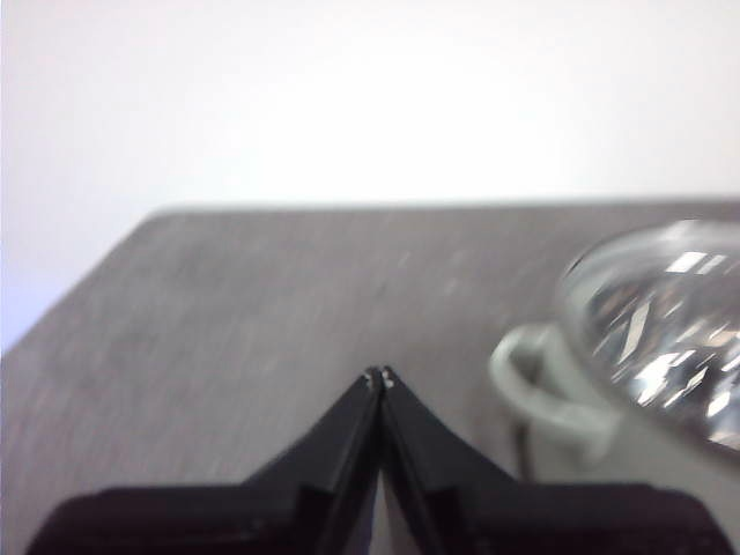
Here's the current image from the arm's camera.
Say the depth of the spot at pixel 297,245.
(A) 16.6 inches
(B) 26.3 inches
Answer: B
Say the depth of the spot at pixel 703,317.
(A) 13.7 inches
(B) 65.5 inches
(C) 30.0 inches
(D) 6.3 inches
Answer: A
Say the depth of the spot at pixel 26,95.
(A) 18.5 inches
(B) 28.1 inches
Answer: B
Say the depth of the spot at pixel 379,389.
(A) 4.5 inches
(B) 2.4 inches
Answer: A
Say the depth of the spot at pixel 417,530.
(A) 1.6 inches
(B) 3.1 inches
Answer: B
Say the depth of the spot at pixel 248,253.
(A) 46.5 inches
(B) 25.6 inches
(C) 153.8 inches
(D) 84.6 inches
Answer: B
